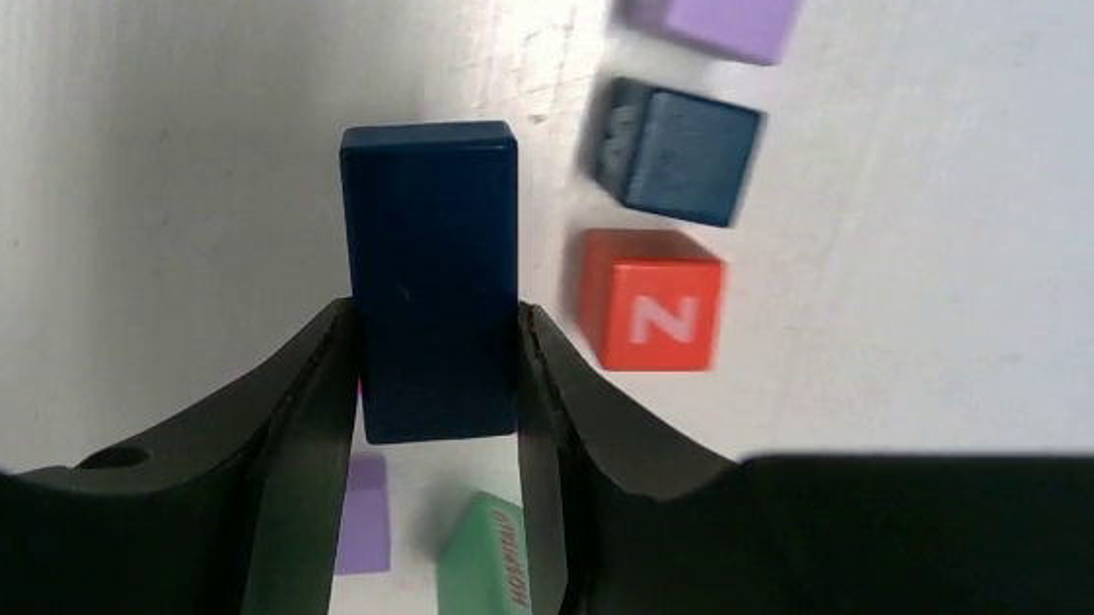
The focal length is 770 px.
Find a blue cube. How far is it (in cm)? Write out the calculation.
Pixel: (676, 148)
Opposite edges: (603, 137), (747, 171)
Apparent size = √((747 − 603)² + (171 − 137)²) = 148 px
Actual size ≈ 3.6 cm
Depth = focal length × actual size ÷ apparent size = 770 × 3.6 ÷ 148 = 18.7 cm
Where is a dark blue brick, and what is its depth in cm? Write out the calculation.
Pixel: (429, 191)
Opposite edges: (353, 286), (517, 277)
Apparent size = √((517 − 353)² + (286 − 277)²) = 164 px
Actual size ≈ 2.9 cm
Depth = focal length × actual size ÷ apparent size = 770 × 2.9 ÷ 164 = 13.6 cm
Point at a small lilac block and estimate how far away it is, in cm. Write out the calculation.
Pixel: (364, 512)
Opposite edges: (363, 456), (363, 573)
Apparent size = 573 − 456 = 117 px
Actual size ≈ 3.3 cm
Depth = focal length × actual size ÷ apparent size = 770 × 3.3 ÷ 117 = 21.7 cm
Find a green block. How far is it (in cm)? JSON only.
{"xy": [481, 571], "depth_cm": 20.4}
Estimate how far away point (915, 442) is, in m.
0.241
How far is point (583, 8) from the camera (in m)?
0.197
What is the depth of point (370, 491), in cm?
21.4
